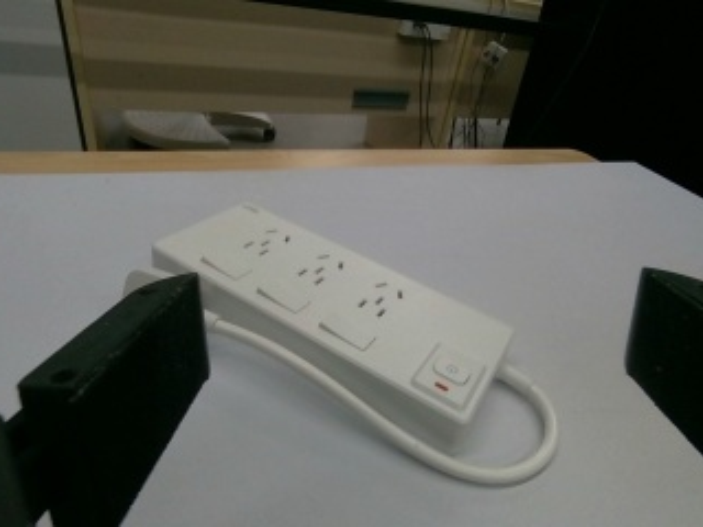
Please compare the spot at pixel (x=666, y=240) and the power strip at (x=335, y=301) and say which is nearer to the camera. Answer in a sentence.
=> The power strip at (x=335, y=301) is in front.
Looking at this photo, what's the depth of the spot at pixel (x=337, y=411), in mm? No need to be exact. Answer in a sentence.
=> The depth is 242 millimeters.
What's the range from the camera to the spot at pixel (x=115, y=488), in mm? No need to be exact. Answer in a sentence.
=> The depth is 70 millimeters.
